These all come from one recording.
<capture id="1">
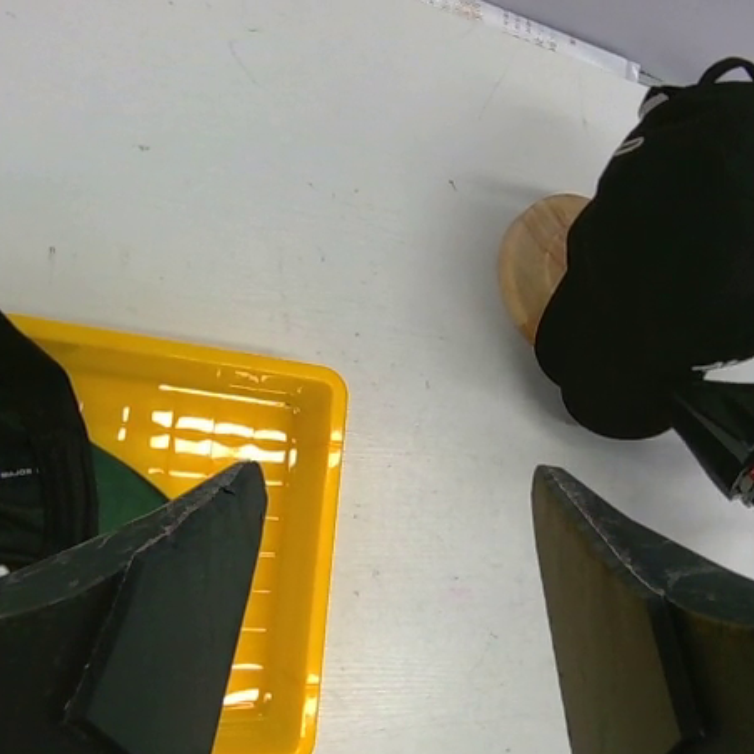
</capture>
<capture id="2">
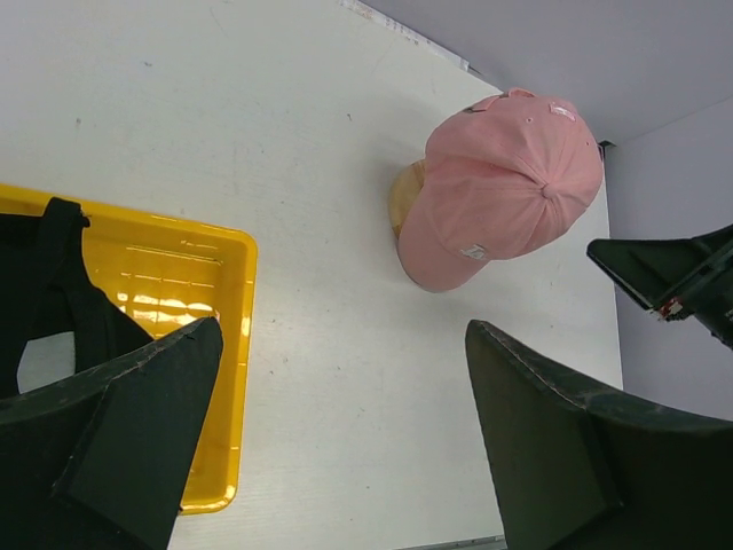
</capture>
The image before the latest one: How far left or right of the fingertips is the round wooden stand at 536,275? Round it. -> About 10 cm right, I think.
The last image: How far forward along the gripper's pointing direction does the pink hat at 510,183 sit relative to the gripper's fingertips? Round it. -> Something like 27 cm.
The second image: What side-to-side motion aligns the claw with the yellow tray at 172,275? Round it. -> Around 18 cm left.
